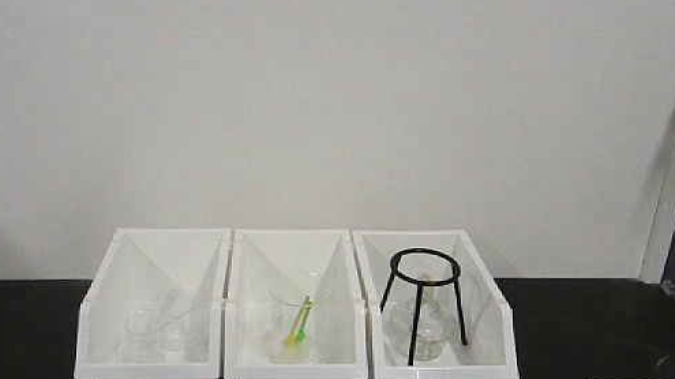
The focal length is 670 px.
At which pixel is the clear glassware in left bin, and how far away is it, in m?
(152, 333), 0.857 m
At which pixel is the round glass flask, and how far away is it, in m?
(431, 342), 0.837 m
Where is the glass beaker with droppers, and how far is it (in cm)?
(296, 303), 92.2 cm
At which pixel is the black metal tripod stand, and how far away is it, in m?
(394, 265), 0.897 m
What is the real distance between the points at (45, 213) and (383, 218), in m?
0.484
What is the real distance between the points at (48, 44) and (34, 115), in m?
0.098
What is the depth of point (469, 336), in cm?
83.9
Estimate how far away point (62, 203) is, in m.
0.954
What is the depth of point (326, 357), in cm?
83.3
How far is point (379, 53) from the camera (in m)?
0.870
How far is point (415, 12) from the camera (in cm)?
84.8
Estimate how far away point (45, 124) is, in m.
0.906
